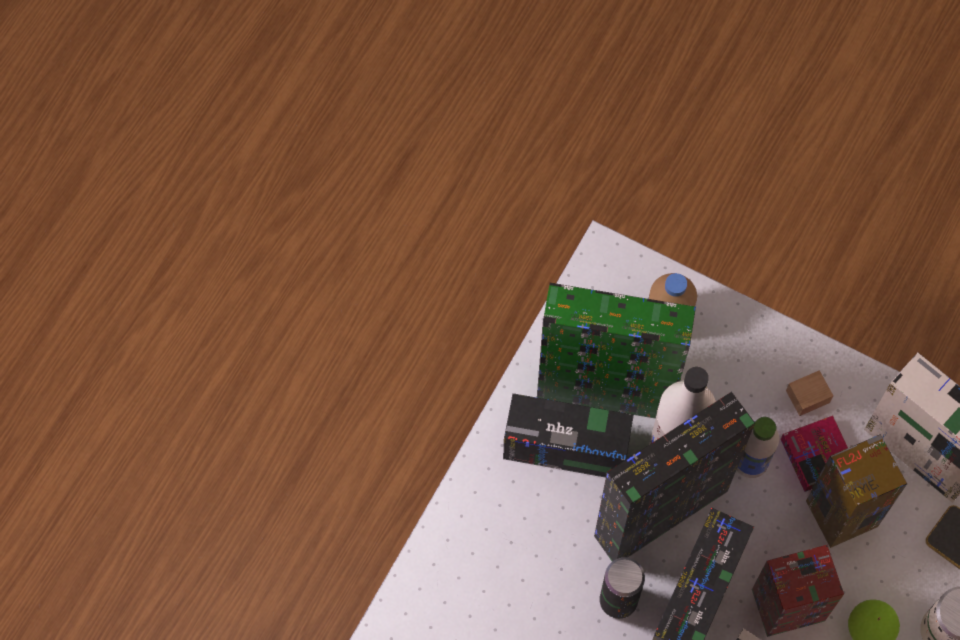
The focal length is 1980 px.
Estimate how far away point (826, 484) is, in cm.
265.0
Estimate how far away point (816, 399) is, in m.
2.801
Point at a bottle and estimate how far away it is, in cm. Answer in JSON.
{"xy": [759, 448], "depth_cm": 268.4}
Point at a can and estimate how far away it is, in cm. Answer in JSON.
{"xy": [622, 587], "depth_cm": 259.5}
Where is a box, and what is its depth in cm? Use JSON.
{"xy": [566, 435], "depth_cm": 271.4}
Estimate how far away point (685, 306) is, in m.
2.563
